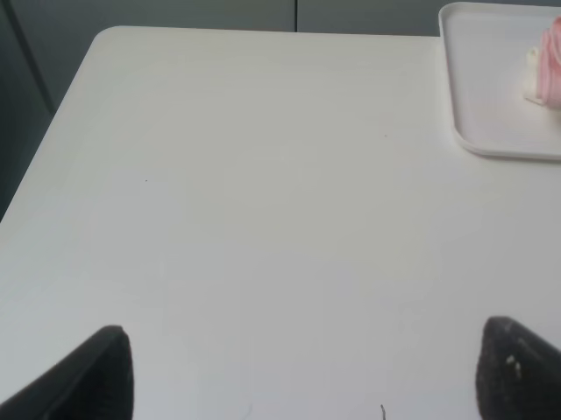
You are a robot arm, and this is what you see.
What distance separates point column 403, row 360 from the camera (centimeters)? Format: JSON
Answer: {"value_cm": 37.2}
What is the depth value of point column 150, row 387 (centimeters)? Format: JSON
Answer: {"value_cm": 35.6}
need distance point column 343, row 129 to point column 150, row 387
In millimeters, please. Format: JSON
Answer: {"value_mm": 296}
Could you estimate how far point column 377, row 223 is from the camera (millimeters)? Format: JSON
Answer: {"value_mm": 449}
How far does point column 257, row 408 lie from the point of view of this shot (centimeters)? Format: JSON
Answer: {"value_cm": 34.9}
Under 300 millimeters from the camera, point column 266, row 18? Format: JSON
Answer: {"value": false}
